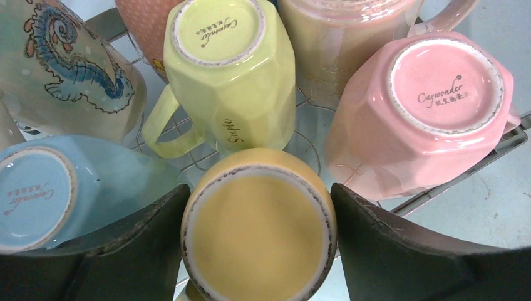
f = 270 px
If you edit the photo so the pink mug at pixel 426,114 and the yellow mug at pixel 229,56 trade places, would the yellow mug at pixel 229,56 then be on the left or right of the pink mug at pixel 426,114? -> right
Would moving the gripper right in the camera's view bring it closer to the light blue cup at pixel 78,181? -> no
Which edge should a side-to-side scan start from, left or right, if the light blue cup is meant to come after the yellow mug at pixel 229,56? -> right
